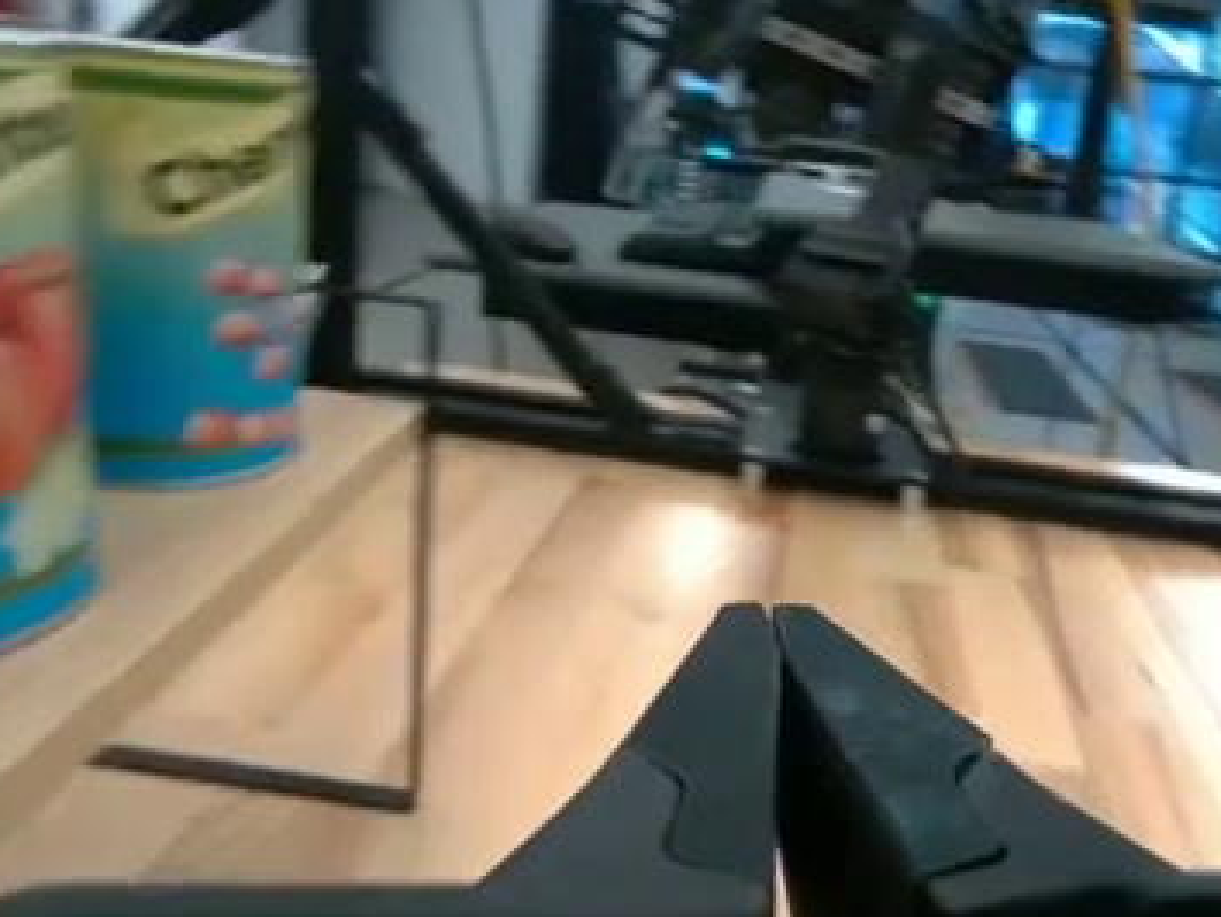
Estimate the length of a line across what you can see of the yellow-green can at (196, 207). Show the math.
Real size ≈ 9.8 cm
Opposite edges: (184, 49), (218, 479)
Apparent size = √((218 − 184)² + (479 − 49)²) = 431 px
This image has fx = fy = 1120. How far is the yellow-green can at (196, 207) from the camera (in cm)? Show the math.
Depth = focal length × real size ÷ apparent size = 1120 × 9.8 ÷ 431 = 25.5 cm
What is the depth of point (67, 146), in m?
0.185
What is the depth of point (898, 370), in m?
0.770
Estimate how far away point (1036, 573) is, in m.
0.661
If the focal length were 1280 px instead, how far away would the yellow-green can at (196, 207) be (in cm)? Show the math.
Depth = focal length × real size ÷ apparent size = 1280 × 9.8 ÷ 431 = 29.1 cm
